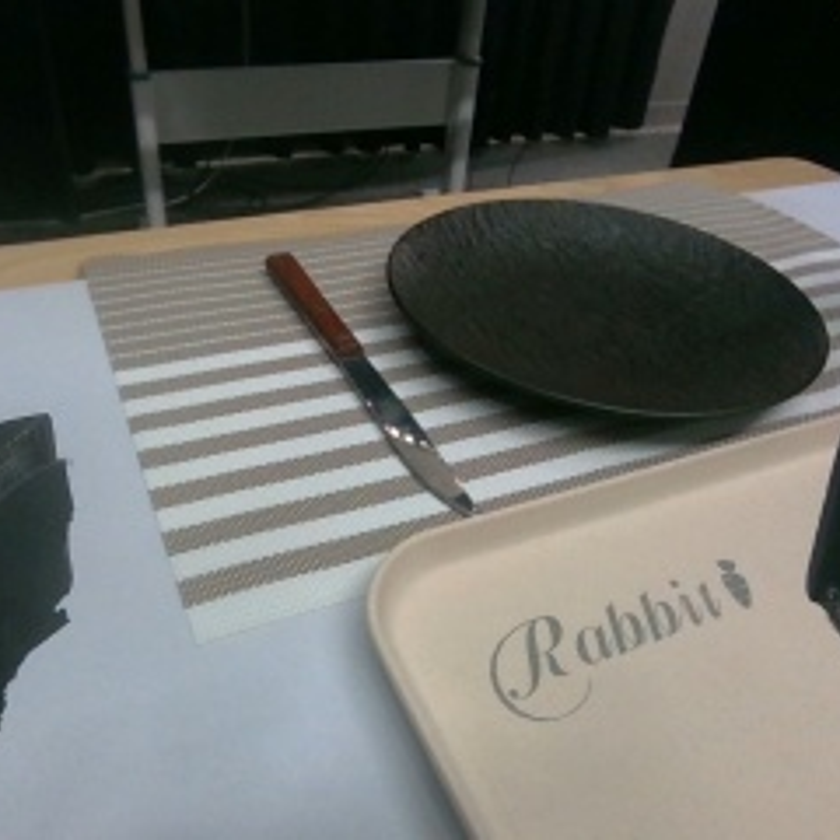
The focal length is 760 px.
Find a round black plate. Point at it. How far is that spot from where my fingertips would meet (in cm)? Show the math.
Where the fingertips would meet: at (432, 471), depth ≈ 11.4 cm
Round black plate: at (596, 306), depth ≈ 38.7 cm
Ahead = object depth − fingertip depth = 38.7 − 11.4 = 27.3 cm
Right of the fingertips ≈ 10.7 cm
Down from the fingertips ≈ -6.6 cm
Distance = √(ahead² + right² + down²) = √(27.3² + 10.7² + (-6.6)²) = 30.1 cm
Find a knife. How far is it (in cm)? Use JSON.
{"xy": [414, 449], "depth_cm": 29.9}
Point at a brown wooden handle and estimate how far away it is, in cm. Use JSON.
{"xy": [288, 271], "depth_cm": 39.6}
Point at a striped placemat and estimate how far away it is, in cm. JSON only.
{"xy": [288, 498], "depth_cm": 27.6}
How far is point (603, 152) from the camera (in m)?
2.516
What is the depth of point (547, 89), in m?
2.398
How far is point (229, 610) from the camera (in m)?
0.236
